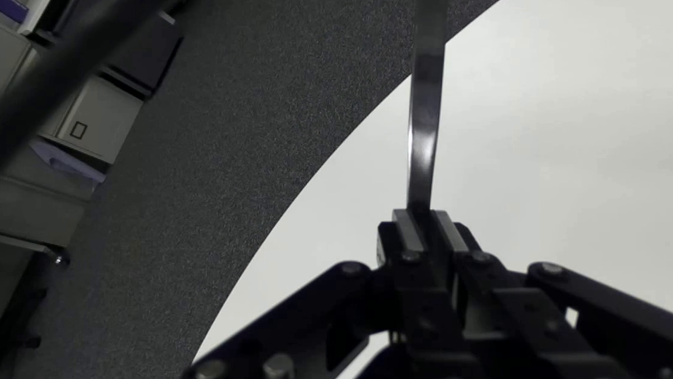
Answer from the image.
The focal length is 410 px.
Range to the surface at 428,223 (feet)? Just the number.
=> 0.5
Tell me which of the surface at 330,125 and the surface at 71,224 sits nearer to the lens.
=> surface at 330,125
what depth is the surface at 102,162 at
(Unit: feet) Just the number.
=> 9.1
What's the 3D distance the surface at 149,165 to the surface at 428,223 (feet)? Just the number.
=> 8.2
